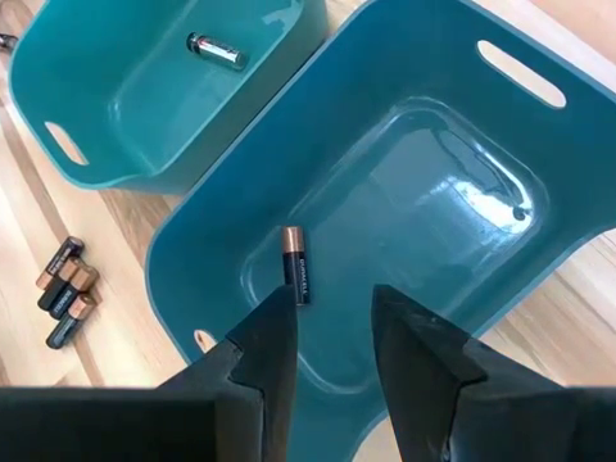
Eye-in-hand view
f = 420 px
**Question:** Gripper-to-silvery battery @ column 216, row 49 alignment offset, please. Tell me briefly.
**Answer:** It needs 2.6 inches left and 3.0 inches up.

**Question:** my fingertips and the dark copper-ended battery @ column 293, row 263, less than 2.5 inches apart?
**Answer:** no

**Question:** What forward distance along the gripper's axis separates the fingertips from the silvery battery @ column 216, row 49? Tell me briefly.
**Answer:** 9.4 inches or so.

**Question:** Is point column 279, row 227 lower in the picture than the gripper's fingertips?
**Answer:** No.

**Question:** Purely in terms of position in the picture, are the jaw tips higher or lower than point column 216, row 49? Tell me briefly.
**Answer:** The jaw tips are lower in the picture.

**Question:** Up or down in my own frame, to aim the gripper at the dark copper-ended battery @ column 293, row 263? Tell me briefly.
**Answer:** Go down.

